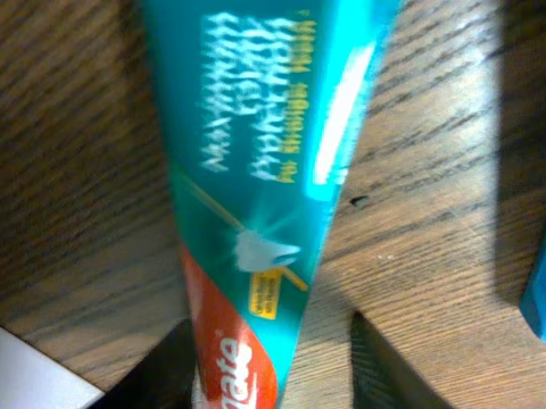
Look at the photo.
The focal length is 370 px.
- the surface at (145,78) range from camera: 6 cm.
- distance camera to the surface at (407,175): 7 cm.
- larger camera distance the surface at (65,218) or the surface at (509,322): The surface at (509,322).
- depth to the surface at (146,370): 7 cm.
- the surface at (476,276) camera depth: 9 cm.
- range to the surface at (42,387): 10 cm.
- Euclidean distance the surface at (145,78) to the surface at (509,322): 11 cm.
